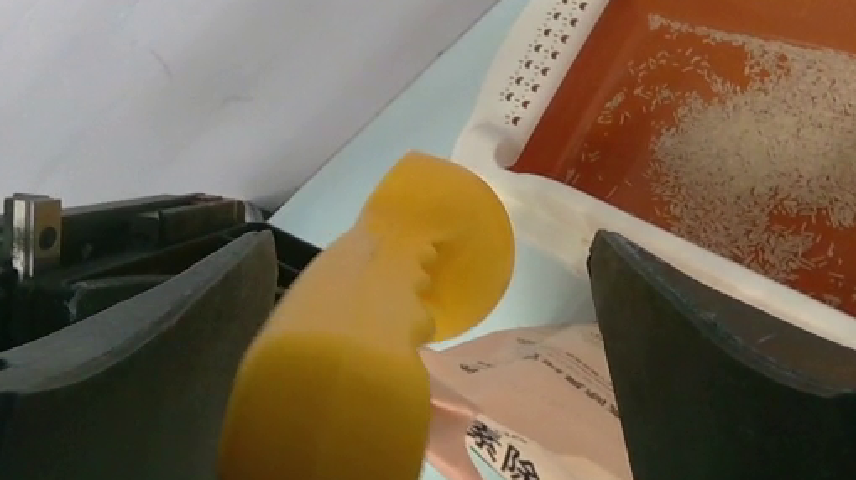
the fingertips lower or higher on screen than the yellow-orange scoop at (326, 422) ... Higher.
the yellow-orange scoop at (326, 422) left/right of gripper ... Left.
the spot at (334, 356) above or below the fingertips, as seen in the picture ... Below.
